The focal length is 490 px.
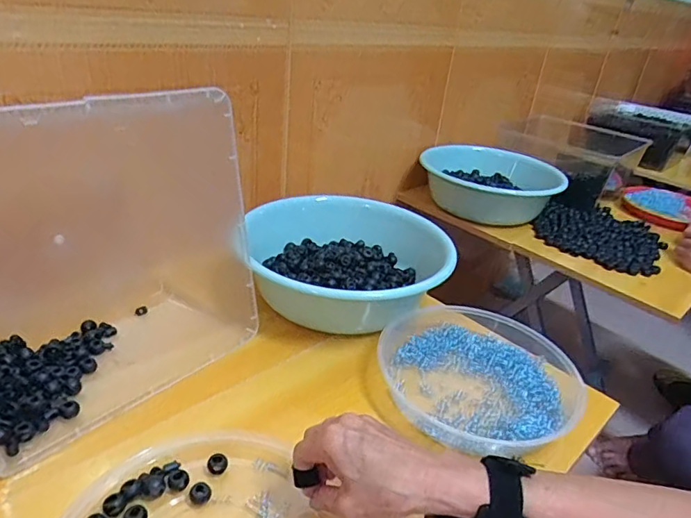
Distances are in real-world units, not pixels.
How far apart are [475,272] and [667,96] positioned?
1.443 m

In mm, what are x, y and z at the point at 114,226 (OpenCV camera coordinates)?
(-291, -42, 621)

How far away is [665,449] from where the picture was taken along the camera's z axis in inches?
29.52

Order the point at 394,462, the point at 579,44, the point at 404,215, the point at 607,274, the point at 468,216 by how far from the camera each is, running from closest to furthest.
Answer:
the point at 394,462
the point at 404,215
the point at 607,274
the point at 468,216
the point at 579,44

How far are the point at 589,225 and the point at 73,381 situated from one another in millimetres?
962

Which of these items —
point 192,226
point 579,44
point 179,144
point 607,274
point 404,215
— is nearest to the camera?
point 179,144

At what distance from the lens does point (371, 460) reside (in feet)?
1.165

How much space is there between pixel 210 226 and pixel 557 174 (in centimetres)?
76.9

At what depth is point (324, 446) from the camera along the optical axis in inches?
14.47

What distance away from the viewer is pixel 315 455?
378 millimetres

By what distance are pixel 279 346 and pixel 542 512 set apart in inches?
14.19

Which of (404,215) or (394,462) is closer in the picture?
(394,462)

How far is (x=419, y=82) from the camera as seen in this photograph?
1.053 metres

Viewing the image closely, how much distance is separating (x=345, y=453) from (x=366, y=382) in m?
0.222

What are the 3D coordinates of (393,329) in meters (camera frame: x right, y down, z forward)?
(0.063, 0.092, 0.642)

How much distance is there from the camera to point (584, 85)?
1.791m

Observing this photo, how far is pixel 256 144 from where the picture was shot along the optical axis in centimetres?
79.1

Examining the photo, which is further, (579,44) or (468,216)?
(579,44)

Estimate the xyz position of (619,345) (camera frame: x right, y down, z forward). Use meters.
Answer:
(0.812, 0.256, 1.463)

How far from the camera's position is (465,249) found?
1568 mm

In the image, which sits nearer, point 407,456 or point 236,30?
point 407,456

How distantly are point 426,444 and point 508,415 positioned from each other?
0.333 feet

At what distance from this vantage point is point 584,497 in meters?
0.326
